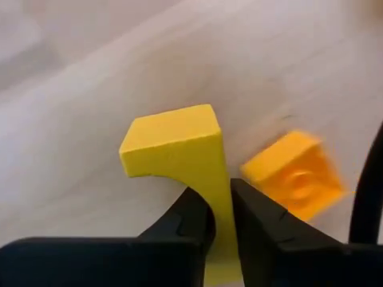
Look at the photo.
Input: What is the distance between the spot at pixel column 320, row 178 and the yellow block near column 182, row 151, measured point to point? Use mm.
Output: 73 millimetres
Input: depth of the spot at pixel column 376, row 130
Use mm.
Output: 136 millimetres
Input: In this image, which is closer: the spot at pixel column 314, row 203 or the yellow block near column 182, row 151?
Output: The yellow block near column 182, row 151
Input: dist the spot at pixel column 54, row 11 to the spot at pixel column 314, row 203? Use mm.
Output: 138 millimetres
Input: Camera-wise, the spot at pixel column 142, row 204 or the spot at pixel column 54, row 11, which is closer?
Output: The spot at pixel column 54, row 11
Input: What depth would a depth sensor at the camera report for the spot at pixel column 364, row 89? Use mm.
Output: 128 millimetres
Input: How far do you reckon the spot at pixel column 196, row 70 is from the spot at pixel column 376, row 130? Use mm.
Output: 101 millimetres
